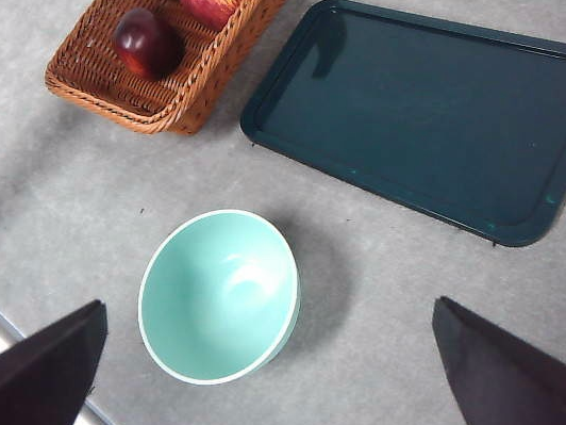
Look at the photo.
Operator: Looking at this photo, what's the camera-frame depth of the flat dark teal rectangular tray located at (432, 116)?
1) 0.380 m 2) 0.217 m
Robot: 1
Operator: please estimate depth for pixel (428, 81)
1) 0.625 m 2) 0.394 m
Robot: 2
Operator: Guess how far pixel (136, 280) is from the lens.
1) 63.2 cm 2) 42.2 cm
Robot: 2
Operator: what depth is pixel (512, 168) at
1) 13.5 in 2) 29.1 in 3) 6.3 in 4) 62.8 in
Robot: 1
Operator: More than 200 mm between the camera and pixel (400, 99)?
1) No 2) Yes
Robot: 2
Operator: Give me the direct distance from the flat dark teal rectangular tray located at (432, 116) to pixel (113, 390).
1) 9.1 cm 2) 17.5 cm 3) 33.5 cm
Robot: 3
